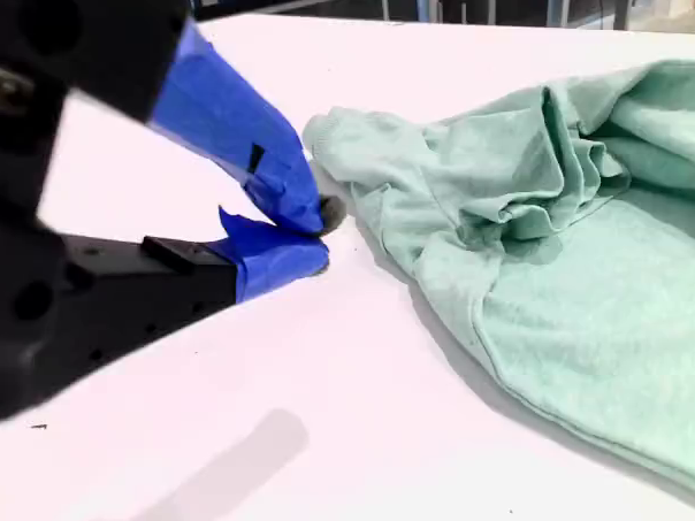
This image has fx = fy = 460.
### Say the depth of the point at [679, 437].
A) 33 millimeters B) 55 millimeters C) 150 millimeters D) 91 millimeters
C) 150 millimeters

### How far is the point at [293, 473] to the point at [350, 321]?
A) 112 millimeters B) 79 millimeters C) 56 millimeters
B) 79 millimeters

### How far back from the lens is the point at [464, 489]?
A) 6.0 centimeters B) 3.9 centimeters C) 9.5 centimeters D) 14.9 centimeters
D) 14.9 centimeters

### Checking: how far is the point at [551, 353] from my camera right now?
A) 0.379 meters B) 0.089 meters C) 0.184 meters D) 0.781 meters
C) 0.184 meters

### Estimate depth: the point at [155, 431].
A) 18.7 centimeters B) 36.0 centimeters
A) 18.7 centimeters

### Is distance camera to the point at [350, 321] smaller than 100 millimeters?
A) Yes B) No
B) No

